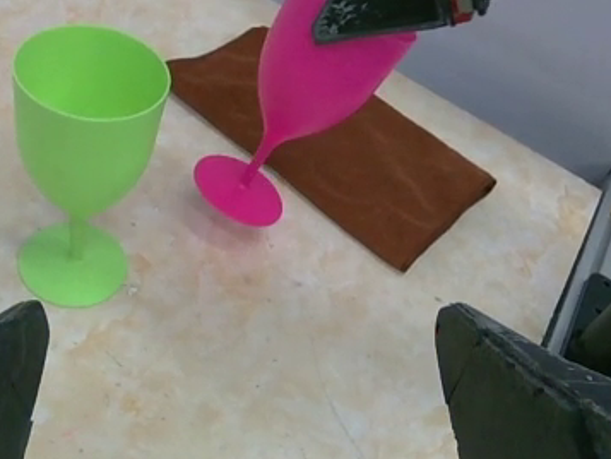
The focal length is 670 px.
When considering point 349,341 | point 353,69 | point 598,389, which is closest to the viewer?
point 598,389

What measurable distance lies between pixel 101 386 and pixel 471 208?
1.267 ft

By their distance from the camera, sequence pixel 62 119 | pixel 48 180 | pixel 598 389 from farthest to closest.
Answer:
pixel 48 180 > pixel 62 119 > pixel 598 389

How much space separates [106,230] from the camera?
0.485 m

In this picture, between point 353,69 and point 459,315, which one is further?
point 353,69

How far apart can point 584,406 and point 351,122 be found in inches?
22.51

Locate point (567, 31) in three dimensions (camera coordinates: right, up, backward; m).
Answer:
(0.272, 0.207, -0.728)

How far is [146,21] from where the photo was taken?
69.0 centimetres

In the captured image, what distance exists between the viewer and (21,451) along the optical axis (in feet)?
0.419

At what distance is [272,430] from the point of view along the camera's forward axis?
42.1 centimetres

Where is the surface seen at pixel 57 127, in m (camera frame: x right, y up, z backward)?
(-0.122, 0.050, -0.319)

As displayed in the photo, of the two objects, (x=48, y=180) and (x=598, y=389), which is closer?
(x=598, y=389)

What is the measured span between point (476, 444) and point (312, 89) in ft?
1.024

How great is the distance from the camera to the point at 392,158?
2.069 feet

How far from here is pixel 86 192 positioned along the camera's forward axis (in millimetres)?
358

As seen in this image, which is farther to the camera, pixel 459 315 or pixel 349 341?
pixel 349 341

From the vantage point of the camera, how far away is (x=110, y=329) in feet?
1.412

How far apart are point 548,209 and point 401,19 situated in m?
0.378

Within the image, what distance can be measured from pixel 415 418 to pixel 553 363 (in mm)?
370

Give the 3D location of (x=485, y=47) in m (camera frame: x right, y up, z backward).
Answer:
(0.201, 0.205, -0.776)

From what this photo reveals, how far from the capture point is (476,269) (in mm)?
586

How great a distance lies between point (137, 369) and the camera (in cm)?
41.8

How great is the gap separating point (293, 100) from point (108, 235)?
6.76 inches
